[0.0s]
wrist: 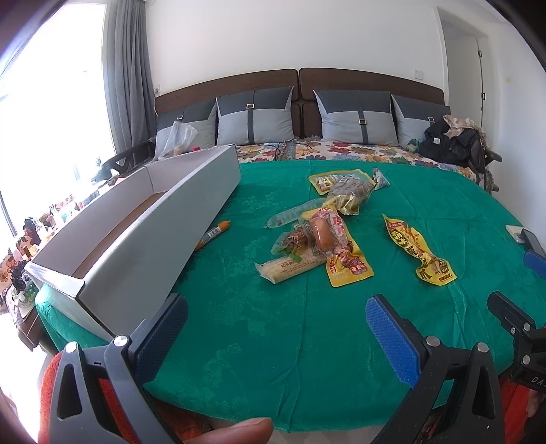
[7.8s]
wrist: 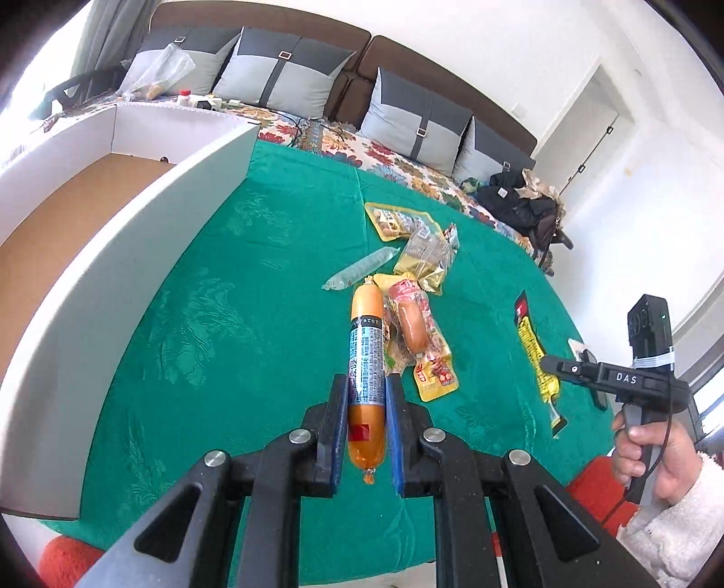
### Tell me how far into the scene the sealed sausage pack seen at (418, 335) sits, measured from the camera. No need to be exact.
Seen from the camera, the sealed sausage pack seen at (418, 335) lies at a depth of 11 in.

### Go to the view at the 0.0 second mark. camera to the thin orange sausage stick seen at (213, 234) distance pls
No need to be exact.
Measured from the camera, the thin orange sausage stick seen at (213, 234) is 14 in away.

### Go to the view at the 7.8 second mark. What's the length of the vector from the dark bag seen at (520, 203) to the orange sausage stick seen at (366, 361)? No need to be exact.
Straight-line distance, the dark bag seen at (520, 203) to the orange sausage stick seen at (366, 361): 62 in.

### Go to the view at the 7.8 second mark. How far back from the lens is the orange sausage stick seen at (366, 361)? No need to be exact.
The orange sausage stick seen at (366, 361) is at a depth of 5 in.

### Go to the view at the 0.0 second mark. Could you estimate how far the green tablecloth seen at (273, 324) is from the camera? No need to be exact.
The green tablecloth seen at (273, 324) lies at roughly 9 in from the camera.

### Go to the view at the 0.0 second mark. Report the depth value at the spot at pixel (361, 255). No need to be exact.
In camera coordinates, the spot at pixel (361, 255) has a depth of 11 in.

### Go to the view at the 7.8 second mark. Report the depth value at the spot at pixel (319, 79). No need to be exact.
The camera depth at the spot at pixel (319, 79) is 37 in.

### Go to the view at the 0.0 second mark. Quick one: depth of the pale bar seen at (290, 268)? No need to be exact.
Seen from the camera, the pale bar seen at (290, 268) lies at a depth of 11 in.

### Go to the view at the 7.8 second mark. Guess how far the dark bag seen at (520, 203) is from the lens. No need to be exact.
From where the picture was taken, the dark bag seen at (520, 203) is about 51 in away.

